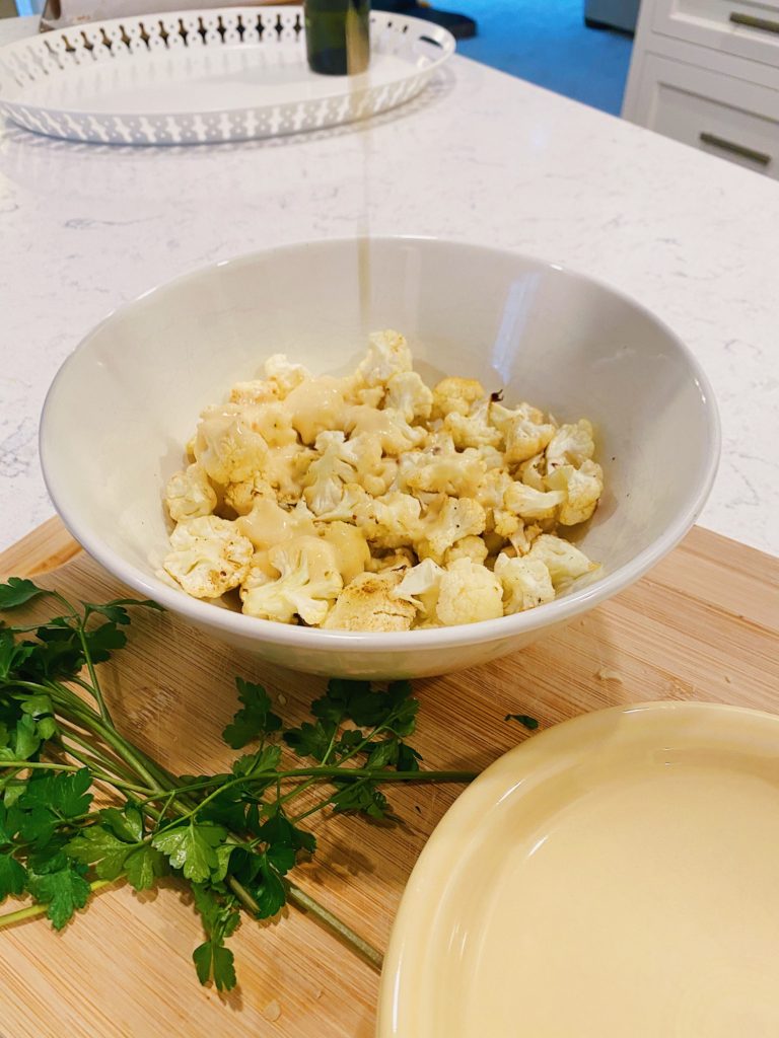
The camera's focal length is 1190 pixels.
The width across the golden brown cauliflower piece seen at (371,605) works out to 2.8 centimetres.
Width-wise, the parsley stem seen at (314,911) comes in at 0.4 centimetres.
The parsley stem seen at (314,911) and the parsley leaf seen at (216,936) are 3.4 centimetres apart.
